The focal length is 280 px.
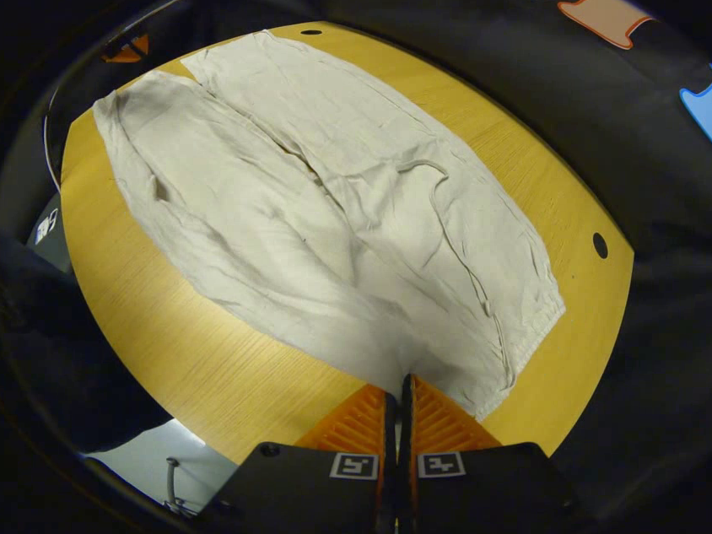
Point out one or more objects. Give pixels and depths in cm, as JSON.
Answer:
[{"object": "trousers", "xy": [328, 208], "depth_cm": 25.9}]

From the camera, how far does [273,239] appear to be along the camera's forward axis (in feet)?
0.775

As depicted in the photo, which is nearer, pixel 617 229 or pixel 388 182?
pixel 388 182

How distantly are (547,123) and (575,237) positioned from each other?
0.250m

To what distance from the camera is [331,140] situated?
0.291 m

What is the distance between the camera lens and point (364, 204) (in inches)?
10.80

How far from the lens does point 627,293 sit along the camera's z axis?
1.079 ft

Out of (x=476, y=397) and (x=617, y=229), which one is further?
(x=617, y=229)

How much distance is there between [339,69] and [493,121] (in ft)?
0.960

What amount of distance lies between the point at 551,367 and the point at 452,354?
0.164 metres

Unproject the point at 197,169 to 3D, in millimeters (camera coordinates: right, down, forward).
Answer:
(-183, -121, 249)

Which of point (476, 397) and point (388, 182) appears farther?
point (388, 182)

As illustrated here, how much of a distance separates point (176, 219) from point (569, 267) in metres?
0.511

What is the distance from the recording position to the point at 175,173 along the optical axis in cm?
24.1

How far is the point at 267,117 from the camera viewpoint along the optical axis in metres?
0.282

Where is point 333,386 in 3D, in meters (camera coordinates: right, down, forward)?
(-0.023, 0.118, 0.215)

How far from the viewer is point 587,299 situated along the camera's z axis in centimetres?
30.2

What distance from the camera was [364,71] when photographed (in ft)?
1.166
